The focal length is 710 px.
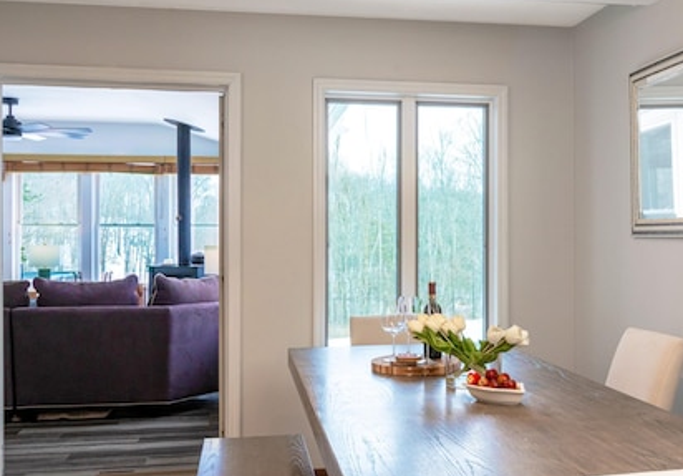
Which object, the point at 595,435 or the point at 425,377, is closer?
the point at 595,435

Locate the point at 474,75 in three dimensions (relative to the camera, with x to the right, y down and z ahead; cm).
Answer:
(75, -90, 394)

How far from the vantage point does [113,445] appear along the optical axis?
14.2ft

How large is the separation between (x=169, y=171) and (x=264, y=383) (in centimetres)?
616

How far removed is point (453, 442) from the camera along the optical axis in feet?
5.26

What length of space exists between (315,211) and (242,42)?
960mm

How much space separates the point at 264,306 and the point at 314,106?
1091 mm

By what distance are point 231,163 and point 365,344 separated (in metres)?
1.19

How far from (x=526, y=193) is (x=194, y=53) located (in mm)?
1943

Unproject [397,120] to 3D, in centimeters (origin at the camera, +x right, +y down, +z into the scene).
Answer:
(32, -66, 401)

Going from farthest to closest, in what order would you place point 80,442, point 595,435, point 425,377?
point 80,442
point 425,377
point 595,435

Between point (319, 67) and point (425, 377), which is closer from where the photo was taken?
point (425, 377)

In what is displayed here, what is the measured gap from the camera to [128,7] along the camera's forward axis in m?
3.73

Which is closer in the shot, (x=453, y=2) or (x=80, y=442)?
(x=453, y=2)

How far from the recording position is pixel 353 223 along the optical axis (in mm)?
3946

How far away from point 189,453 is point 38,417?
61.6 inches

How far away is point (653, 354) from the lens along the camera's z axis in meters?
2.39

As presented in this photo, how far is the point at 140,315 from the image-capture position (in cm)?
502

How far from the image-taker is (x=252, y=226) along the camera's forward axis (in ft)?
12.3

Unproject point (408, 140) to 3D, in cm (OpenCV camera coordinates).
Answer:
(38, -55, 397)

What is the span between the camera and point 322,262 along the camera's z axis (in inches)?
150

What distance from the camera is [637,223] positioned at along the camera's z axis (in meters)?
3.29

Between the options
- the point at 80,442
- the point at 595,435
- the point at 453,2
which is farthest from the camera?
the point at 80,442
